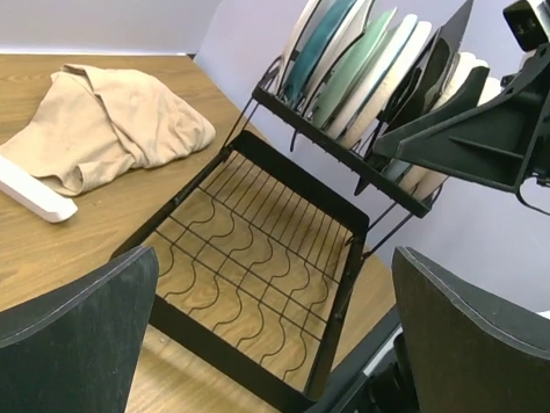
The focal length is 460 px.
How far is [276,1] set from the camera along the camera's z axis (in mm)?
927

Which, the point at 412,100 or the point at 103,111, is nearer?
the point at 412,100

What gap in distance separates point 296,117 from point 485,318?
474mm

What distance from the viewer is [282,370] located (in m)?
0.57

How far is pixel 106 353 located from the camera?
0.372 ft

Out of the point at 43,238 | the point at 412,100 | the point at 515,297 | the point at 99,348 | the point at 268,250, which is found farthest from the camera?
the point at 515,297

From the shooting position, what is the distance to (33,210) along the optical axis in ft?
1.86

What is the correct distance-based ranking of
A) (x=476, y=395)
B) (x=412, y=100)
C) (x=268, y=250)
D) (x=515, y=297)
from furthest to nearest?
(x=515, y=297) → (x=268, y=250) → (x=412, y=100) → (x=476, y=395)

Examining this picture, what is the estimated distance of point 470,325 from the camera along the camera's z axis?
0.09 m

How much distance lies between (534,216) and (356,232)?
31.0 centimetres

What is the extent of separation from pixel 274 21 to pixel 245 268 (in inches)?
21.96

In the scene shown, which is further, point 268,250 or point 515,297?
point 515,297

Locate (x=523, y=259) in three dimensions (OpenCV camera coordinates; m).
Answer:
(0.448, 0.095, 0.798)

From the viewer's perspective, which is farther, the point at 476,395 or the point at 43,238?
the point at 43,238

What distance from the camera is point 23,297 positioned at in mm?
494

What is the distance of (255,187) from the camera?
2.639ft

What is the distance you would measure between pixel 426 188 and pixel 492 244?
1.184ft

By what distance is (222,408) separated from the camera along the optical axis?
0.52 m

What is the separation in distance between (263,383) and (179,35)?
2.532ft

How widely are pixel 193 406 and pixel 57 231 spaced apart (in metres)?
0.27

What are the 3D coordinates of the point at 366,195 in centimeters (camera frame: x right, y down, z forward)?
(18.6, -2.3, 92.2)

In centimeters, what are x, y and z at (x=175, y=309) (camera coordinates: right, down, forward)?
(-10.6, 11.0, 49.3)

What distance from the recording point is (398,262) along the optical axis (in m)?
0.14
